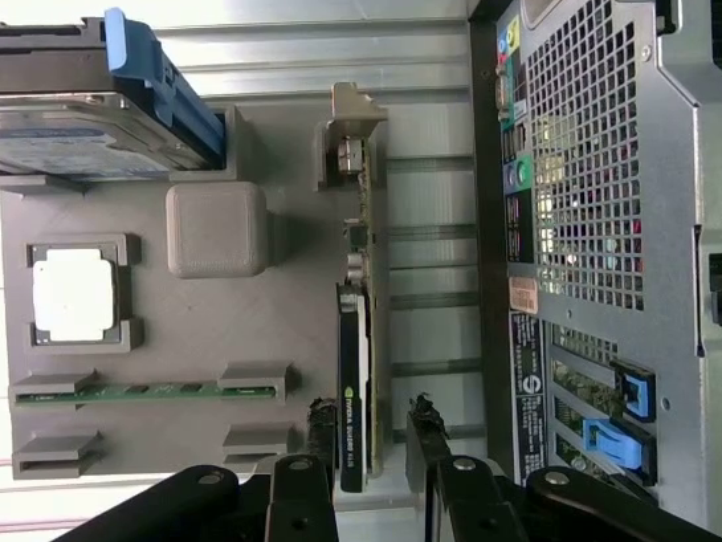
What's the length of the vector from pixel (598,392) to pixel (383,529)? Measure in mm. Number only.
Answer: 170
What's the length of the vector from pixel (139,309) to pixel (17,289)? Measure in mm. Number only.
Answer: 69
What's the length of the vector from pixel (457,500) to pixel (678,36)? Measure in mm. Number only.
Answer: 145
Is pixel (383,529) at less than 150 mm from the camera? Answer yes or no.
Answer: no
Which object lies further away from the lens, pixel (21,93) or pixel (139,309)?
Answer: pixel (139,309)
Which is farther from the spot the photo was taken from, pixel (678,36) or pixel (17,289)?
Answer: pixel (17,289)
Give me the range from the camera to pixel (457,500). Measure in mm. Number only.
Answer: 93
